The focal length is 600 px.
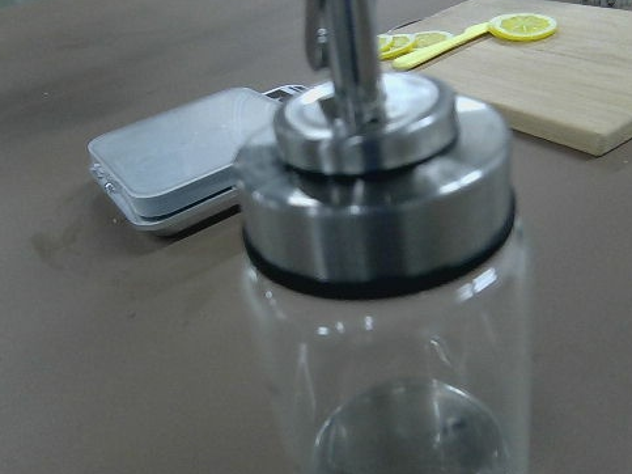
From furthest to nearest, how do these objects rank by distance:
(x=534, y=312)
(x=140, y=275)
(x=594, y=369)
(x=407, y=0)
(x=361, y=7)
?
(x=407, y=0)
(x=140, y=275)
(x=534, y=312)
(x=594, y=369)
(x=361, y=7)

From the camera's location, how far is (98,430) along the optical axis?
0.941 ft

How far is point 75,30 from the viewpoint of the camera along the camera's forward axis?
1.045 metres

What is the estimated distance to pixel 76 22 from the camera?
43.67 inches

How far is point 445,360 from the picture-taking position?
5.29 inches

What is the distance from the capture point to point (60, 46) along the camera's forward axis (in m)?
0.970

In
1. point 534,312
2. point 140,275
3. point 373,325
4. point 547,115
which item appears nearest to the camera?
point 373,325

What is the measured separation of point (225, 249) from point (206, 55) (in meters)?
0.463

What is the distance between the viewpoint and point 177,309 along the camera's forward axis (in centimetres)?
35.2

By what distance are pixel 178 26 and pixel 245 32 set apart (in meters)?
0.157

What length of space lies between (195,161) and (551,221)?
23.7cm

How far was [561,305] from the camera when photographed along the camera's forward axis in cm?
29.7

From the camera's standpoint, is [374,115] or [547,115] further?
[547,115]

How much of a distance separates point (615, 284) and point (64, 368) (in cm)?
29.1

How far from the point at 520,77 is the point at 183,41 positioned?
0.526 metres

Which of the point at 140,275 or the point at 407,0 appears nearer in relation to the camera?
the point at 140,275

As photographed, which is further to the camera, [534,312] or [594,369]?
[534,312]

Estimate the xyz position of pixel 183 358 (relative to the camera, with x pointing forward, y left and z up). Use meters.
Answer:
(0.317, 0.069, -0.063)

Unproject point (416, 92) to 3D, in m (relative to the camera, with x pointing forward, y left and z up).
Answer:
(0.107, -0.018, 0.026)

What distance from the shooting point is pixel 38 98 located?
754 millimetres

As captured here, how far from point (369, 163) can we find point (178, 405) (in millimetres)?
226

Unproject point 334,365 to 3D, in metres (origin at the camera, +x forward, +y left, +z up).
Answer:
(0.132, -0.004, -0.028)

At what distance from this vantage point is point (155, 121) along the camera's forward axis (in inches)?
19.70
